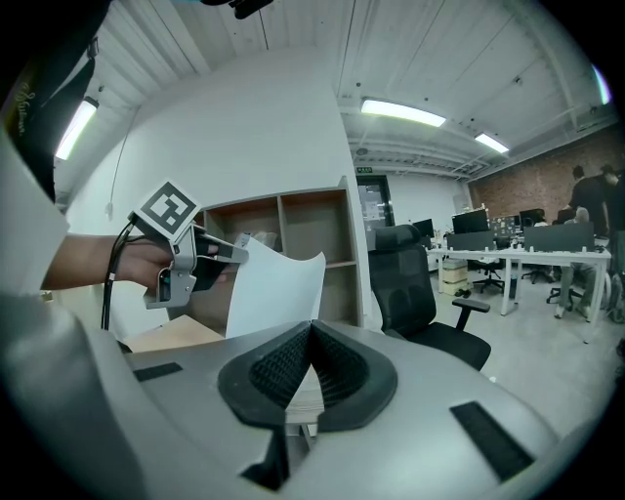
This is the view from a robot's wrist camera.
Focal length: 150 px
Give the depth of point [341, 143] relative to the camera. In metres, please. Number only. 0.64
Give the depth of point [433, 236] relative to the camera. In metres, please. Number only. 2.30
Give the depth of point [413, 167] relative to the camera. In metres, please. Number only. 2.99
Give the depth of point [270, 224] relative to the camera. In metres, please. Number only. 0.64
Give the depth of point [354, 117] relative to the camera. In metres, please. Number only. 1.70
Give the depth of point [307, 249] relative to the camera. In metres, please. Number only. 0.64
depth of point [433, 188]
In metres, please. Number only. 3.25
